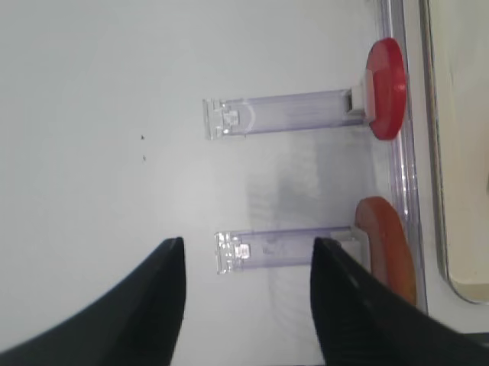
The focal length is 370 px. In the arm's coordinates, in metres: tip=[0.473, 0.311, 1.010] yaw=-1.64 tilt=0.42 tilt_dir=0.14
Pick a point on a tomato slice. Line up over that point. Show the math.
Tomato slice: pixel (386, 87)
Going straight down, the gripper lands at: (268, 204)
Offset right in the picture ≈ 0.091 m
Offset up in the picture ≈ 0.092 m
Picture right, in the arm's axes = (cos(yaw), sin(yaw)) = (cos(-1.64), sin(-1.64)) = (-0.069, -0.998)
Picture up, in the arm's axes = (-sin(yaw), cos(yaw)) = (0.998, -0.069)
Move = offset right · picture right + offset up · picture up = 0.091 · (-0.069, -0.998) + 0.092 · (0.998, -0.069) = (0.086, -0.097) m
New position = tip + move = (0.473, 0.311) + (0.086, -0.097) = (0.559, 0.214) m
Distance to move = √(0.086² + (-0.097)²) = 0.130 m
Already lined up (within 0.02 m)? 0.130 ≥ 0.02, so no
